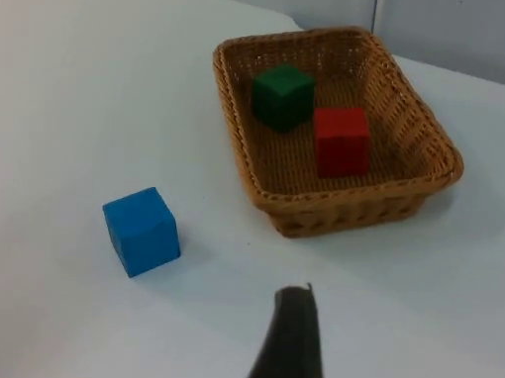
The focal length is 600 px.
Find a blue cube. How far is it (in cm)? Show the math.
Pixel: (142, 224)
Edges: (129, 196), (157, 265)
Size in the image = √((157 - 129)² + (265 - 196)²) = 74 px
Actual size ≈ 6.6 cm
Depth = focal length · actual size / size in the image = 600 · 6.6 / 74 = 53.5 cm
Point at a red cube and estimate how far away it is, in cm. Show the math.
Pixel: (342, 132)
Edges: (342, 109), (342, 175)
Size in the image = 175 - 109 = 66 px
Actual size ≈ 6.6 cm
Depth = focal length · actual size / size in the image = 600 · 6.6 / 66 = 60.0 cm
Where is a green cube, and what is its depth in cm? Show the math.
Pixel: (282, 90)
Edges: (281, 132), (284, 64)
Size in the image = √((284 - 281)² + (132 - 64)²) = 68 px
Actual size ≈ 7.5 cm
Depth = focal length · actual size / size in the image = 600 · 7.5 / 68 = 66.2 cm
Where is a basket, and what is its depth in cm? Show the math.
Pixel: (416, 161)
Edges: (233, 146), (428, 107)
Size in the image = √((428 - 233)² + (146 - 107)²) = 199 px
Actual size ≈ 19.7 cm
Depth = focal length · actual size / size in the image = 600 · 19.7 / 199 = 59.4 cm
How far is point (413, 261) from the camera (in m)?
0.531
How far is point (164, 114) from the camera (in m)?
0.710
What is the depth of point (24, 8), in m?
0.929
